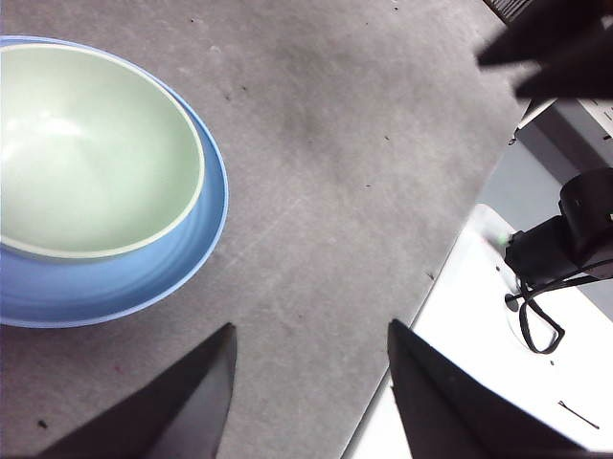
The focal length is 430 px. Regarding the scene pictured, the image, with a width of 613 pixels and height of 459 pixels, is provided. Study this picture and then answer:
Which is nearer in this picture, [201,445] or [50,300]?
[201,445]

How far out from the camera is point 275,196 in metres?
0.364

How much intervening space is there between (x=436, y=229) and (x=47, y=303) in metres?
0.348

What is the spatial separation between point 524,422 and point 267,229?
28.4 centimetres

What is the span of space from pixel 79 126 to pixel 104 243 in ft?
0.264

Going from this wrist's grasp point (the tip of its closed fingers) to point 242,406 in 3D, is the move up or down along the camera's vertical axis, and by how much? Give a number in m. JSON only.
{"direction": "down", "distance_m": 0.083}

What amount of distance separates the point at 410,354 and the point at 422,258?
0.332m

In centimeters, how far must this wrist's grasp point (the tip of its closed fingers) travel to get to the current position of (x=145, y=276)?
17.6

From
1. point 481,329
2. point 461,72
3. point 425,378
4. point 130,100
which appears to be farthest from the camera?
point 461,72

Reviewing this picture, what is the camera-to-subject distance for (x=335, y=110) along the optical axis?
0.453m

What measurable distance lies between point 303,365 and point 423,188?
0.248 meters

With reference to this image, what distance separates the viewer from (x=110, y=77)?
262 mm

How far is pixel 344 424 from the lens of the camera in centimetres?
30.6

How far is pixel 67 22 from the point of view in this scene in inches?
13.26

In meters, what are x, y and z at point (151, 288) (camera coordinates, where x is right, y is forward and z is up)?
(-0.096, 0.259, -0.035)

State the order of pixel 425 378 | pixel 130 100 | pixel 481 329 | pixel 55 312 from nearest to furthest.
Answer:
pixel 425 378
pixel 55 312
pixel 130 100
pixel 481 329

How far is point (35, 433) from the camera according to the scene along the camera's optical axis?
220 mm

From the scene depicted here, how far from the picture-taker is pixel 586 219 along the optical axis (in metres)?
0.396

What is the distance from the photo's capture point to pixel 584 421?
1.417 feet

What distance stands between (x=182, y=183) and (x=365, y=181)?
0.675ft

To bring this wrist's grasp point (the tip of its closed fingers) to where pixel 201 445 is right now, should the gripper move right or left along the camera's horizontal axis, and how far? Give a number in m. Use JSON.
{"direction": "left", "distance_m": 0.025}

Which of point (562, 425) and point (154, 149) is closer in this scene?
point (154, 149)

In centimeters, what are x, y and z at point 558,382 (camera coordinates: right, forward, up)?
(24.5, 43.7, -15.3)

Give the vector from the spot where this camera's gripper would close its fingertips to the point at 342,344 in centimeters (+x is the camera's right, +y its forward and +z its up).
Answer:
(2.1, 21.0, -5.8)

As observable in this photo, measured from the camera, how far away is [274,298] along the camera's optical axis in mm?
322

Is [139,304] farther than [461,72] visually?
No

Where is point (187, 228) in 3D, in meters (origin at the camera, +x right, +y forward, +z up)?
(-0.085, 0.291, 0.001)
